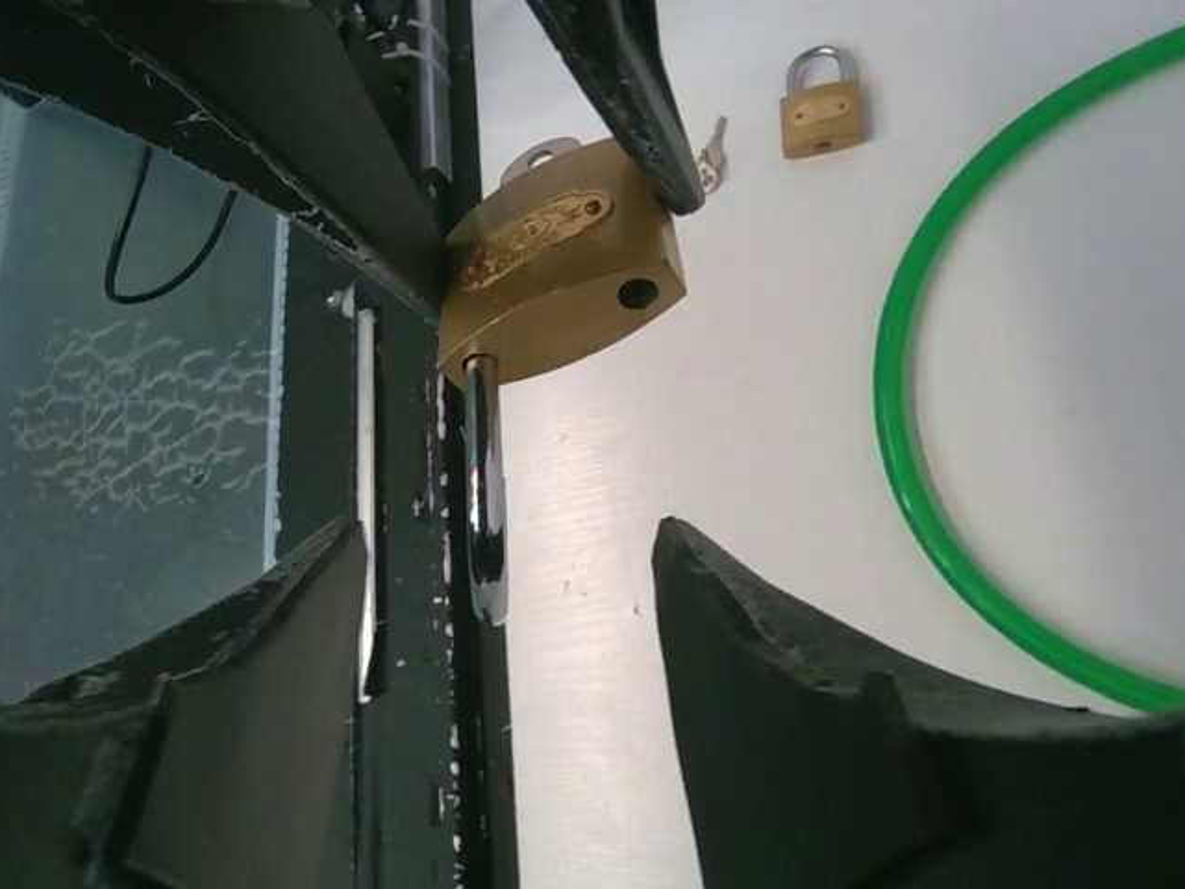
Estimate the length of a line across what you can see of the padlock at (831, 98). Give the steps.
Actual size ≈ 3.7 cm
Endpoints: (780, 107), (860, 93)
Size in the image = √((860 − 780)² + (107 − 93)²) = 81 px
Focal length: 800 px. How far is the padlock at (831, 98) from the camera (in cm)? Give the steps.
Distance from the camera = focal length × actual size ÷ size in the image = 800 × 3.7 ÷ 81 = 36.5 cm
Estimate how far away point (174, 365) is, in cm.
56.5
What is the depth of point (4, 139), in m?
0.777
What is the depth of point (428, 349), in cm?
46.8
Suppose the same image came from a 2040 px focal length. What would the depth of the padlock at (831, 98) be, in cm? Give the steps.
Distance from the camera = focal length × actual size ÷ size in the image = 2040 × 3.7 ÷ 81 = 93.2 cm
